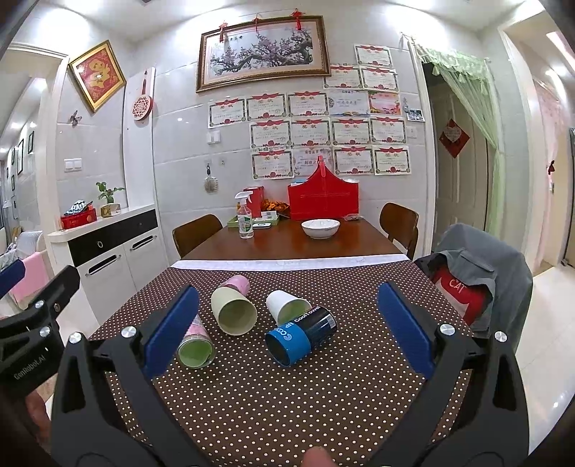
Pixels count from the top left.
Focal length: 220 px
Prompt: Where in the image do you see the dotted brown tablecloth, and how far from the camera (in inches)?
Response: [270, 406], 9.2 inches

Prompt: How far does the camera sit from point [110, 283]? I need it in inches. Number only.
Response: 40.0

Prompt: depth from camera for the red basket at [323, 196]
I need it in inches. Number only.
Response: 51.1

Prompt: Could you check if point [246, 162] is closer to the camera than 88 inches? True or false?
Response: true

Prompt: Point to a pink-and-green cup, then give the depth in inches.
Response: [196, 347], 12.1 inches

